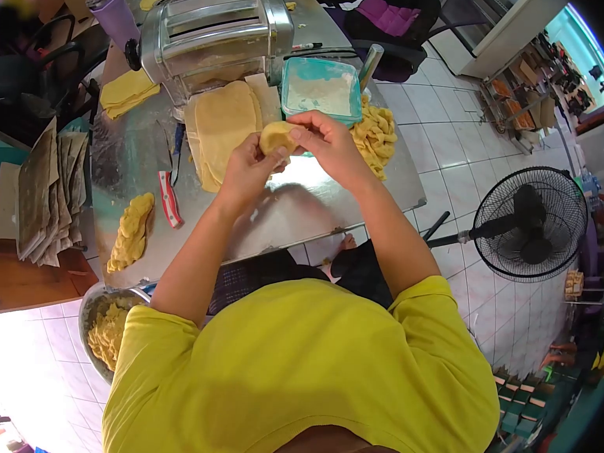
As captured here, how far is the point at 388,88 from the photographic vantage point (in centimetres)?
124.1

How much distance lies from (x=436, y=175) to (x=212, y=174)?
1280 millimetres

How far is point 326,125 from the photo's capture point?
0.282 m

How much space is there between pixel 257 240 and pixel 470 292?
1.403 m

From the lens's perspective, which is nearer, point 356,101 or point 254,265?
point 356,101

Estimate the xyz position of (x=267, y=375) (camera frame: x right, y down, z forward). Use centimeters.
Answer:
(-2.6, 12.6, 17.4)

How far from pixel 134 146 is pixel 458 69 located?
2.214 m

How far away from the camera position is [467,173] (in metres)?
1.256

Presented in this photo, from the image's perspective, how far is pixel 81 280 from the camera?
83.6 centimetres

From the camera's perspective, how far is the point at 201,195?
1.352 feet

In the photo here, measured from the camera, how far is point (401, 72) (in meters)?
0.743

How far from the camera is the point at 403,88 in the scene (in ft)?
4.111

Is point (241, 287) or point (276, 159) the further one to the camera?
point (241, 287)

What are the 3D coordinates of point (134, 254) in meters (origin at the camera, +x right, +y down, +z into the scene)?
(-0.305, 0.053, 0.364)

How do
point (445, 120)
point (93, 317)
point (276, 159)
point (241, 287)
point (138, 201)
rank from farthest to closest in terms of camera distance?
point (445, 120), point (93, 317), point (241, 287), point (138, 201), point (276, 159)

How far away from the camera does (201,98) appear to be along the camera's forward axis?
1.188 ft

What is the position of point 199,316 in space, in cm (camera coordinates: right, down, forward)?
(-14.1, 12.8, 29.8)

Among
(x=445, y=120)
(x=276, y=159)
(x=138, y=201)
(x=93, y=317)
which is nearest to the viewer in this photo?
(x=276, y=159)

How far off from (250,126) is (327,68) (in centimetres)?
20.5

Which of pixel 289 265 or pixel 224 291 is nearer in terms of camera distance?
pixel 224 291

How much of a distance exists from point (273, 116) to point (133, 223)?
316 millimetres

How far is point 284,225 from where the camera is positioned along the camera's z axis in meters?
0.432

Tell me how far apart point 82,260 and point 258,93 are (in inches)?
48.46
